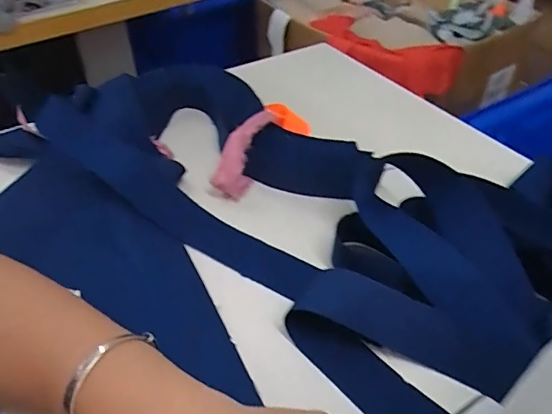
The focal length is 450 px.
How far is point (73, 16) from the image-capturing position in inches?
32.42

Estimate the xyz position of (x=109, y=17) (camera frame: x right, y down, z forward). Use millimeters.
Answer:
(-320, -365, 861)

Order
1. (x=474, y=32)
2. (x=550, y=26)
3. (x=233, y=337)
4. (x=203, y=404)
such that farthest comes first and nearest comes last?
(x=550, y=26) > (x=474, y=32) > (x=233, y=337) > (x=203, y=404)

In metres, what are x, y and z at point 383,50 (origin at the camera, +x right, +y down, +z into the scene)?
(0.214, -0.313, 0.916)

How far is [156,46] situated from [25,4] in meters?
0.344

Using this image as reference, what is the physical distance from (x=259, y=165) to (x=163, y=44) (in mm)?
812

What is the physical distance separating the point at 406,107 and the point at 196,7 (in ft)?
2.467

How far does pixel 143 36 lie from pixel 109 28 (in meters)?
0.108

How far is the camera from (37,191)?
424 millimetres

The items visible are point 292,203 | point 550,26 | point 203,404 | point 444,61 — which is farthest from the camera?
point 550,26

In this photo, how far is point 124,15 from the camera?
879mm

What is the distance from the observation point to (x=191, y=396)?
0.245 meters

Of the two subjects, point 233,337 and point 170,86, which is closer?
point 233,337

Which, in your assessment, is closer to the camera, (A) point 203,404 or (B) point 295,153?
(A) point 203,404

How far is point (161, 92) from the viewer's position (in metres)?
0.538

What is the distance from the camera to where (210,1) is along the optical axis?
117.5 cm

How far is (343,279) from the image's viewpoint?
325 mm

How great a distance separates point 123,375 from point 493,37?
0.970m

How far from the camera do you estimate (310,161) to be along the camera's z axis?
0.450 m

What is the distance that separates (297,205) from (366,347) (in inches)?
6.26

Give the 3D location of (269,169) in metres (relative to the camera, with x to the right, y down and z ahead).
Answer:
(-0.006, -0.036, 0.444)

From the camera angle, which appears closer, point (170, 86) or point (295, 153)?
point (295, 153)

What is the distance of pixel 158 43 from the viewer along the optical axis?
43.13 inches
